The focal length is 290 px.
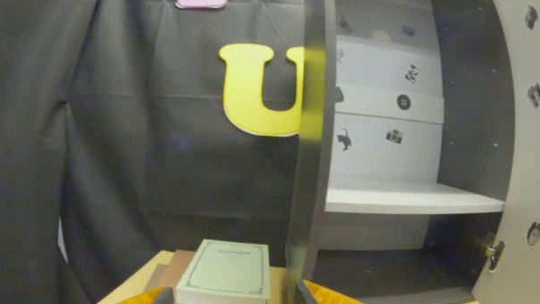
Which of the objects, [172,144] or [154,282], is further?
[172,144]

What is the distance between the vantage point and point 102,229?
84.2cm

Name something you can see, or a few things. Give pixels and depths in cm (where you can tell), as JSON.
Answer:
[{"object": "hinge", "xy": [495, 252]}, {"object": "grey cabinet", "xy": [321, 117], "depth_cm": 38.3}]

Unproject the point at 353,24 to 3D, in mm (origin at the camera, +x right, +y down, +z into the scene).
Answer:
(234, -384, 673)

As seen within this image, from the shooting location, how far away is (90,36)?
2.634 ft

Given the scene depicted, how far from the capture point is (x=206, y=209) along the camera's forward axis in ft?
2.959

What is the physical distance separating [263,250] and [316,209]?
1.373ft

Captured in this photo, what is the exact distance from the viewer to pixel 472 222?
502mm

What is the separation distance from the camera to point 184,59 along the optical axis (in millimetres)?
872

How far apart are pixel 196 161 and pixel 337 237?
1.661 feet

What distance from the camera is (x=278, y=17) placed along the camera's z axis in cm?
88.5

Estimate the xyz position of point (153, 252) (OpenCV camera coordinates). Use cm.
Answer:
(-41.6, 42.4, 91.5)

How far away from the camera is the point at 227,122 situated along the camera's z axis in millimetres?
876

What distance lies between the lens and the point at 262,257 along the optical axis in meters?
0.685

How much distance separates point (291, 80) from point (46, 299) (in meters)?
1.214

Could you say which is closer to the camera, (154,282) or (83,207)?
(154,282)

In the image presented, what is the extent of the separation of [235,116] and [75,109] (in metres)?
0.568
